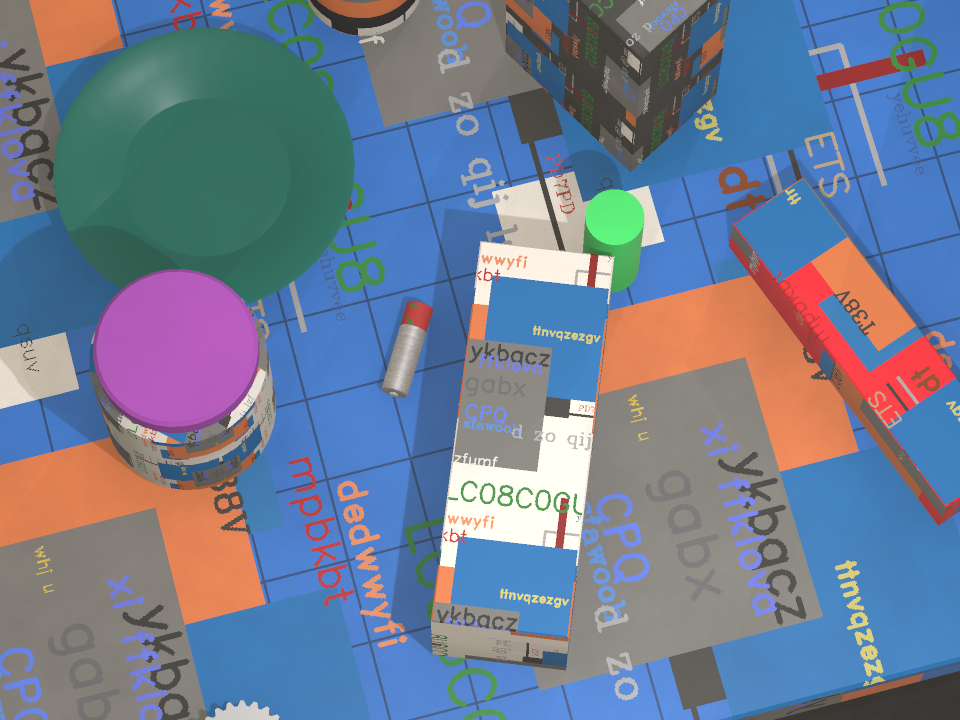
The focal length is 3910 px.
Operator: Please tell me the depth of the box seen at (522, 456) as seen from the camera.
Robot: 1.97 m
Operator: How far are the jar seen at (183, 379) and the plate seen at (205, 162) from each other?
Robot: 0.19 m
Operator: Give me the direct distance from the box seen at (522, 456) to the cylinder seen at (615, 233).
Robot: 0.13 m
